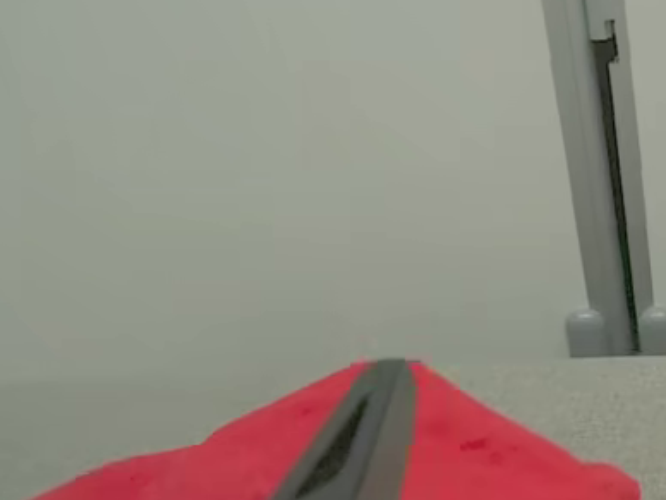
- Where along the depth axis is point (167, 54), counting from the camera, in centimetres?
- The camera is 86.1 cm from point (167, 54).
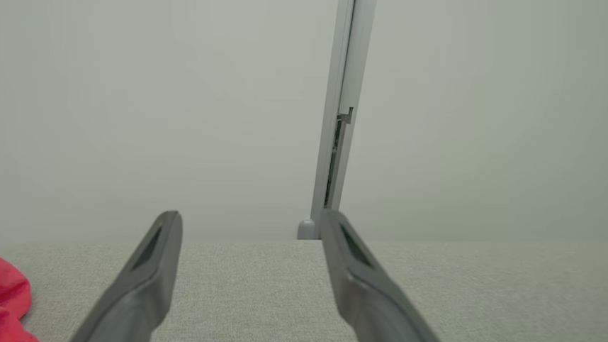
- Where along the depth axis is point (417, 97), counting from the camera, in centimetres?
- The camera is 78.0 cm from point (417, 97).
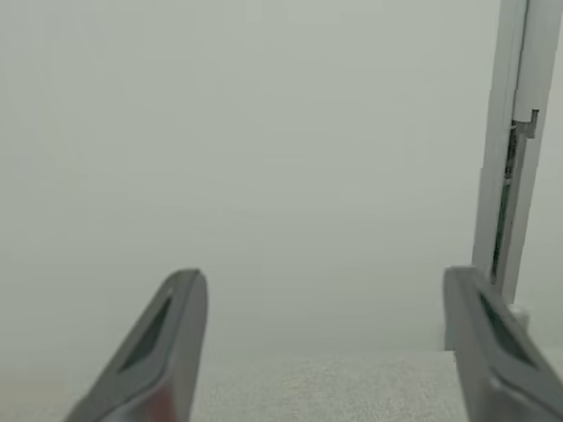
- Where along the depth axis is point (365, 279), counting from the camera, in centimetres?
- The camera is 76.5 cm from point (365, 279).
